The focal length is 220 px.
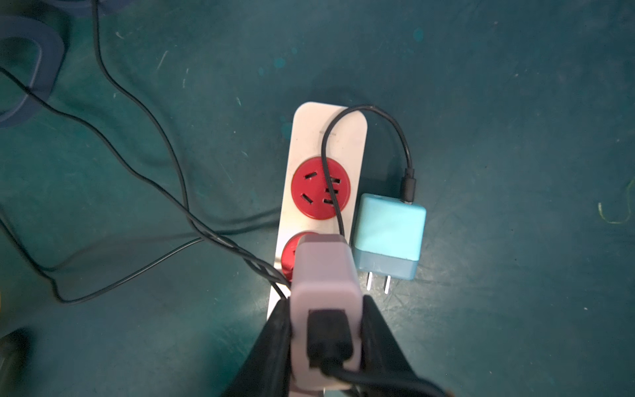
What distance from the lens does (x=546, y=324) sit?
0.167 metres

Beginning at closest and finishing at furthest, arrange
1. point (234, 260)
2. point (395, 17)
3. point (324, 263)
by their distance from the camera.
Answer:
point (324, 263), point (395, 17), point (234, 260)

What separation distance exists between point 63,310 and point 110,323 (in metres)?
0.046

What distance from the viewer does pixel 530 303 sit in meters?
0.167

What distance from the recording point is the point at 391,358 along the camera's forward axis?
0.063 m

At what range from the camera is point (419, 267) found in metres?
0.171

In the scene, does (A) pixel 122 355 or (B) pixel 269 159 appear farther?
(A) pixel 122 355

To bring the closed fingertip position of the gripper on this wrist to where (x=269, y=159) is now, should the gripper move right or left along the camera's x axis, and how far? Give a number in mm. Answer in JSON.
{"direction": "left", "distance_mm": 42}

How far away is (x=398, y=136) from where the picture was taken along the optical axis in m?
0.163

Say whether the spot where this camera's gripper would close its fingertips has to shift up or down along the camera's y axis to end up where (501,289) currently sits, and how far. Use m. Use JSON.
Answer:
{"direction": "down", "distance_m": 0.020}

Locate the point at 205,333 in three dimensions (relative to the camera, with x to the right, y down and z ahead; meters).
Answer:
(-0.096, 0.116, 0.191)

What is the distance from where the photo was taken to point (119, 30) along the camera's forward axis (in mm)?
173

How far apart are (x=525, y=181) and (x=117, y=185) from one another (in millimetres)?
316

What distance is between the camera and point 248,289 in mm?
184

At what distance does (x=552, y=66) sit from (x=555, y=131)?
41mm

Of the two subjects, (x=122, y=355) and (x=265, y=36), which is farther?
(x=122, y=355)

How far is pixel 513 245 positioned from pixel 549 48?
0.129m

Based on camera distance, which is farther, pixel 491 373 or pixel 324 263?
pixel 491 373

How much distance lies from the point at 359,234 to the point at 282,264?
0.184 feet

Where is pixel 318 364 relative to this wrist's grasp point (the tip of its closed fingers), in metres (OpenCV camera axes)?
(-0.005, -0.001, -0.028)

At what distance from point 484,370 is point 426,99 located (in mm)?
200

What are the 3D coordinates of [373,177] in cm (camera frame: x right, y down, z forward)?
(4.2, -0.8, 16.7)

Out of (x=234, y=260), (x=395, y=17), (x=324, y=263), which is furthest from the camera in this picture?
(x=234, y=260)

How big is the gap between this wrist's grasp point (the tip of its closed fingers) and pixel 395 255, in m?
0.070

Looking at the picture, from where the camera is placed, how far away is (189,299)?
18.9cm

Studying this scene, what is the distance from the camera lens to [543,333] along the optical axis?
0.551 feet

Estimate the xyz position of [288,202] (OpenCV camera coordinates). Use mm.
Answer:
(-19, 9, 149)
